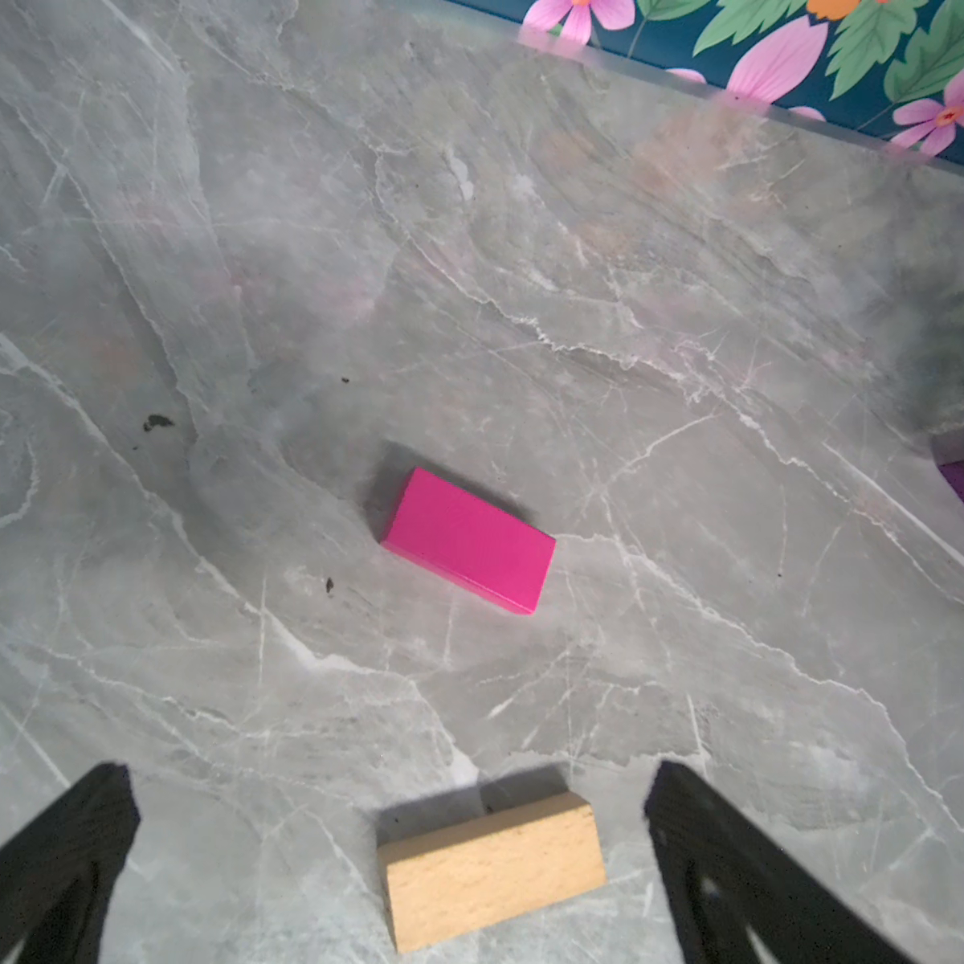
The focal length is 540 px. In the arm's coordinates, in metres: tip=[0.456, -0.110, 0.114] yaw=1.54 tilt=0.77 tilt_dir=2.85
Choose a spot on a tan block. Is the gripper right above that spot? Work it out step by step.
Tan block: pixel (491, 869)
Spot straight below the gripper: (340, 718)
Gap right in the image: about 0.050 m
Gap up in the image: about -0.044 m
Image right, in the arm's axes = (cos(yaw), sin(yaw)) = (cos(1.54), sin(1.54)) = (0.031, 1.000)
Image up, in the arm's axes = (-sin(yaw), cos(yaw)) = (-1.000, 0.031)
Move = gap right * image right + gap up * image up = 0.050 * (0.031, 1.000) + (-0.044) * (-1.000, 0.031) = (0.046, 0.049) m
Goal = tip + move = (0.456, -0.110) + (0.046, 0.049) = (0.502, -0.061) m
Distance to move = sqrt(0.046^2 + 0.049^2) = 0.067 m
Lined up (within 0.02 m)? 0.067 >= 0.02, so no
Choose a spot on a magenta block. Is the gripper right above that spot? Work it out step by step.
Magenta block: pixel (467, 540)
Spot straight below the gripper: (340, 718)
Gap right in the image: about 0.042 m
Gap up in the image: about 0.056 m
Image right, in the arm's axes = (cos(yaw), sin(yaw)) = (cos(1.54), sin(1.54)) = (0.031, 1.000)
Image up, in the arm's axes = (-sin(yaw), cos(yaw)) = (-1.000, 0.031)
Move = gap right * image right + gap up * image up = 0.042 * (0.031, 1.000) + 0.056 * (-1.000, 0.031) = (-0.055, 0.044) m
Goal = tip + move = (0.456, -0.110) + (-0.055, 0.044) = (0.401, -0.066) m
Distance to move = sqrt((-0.055)^2 + 0.044^2) = 0.070 m
Lined up (within 0.02 m)? 0.070 >= 0.02, so no
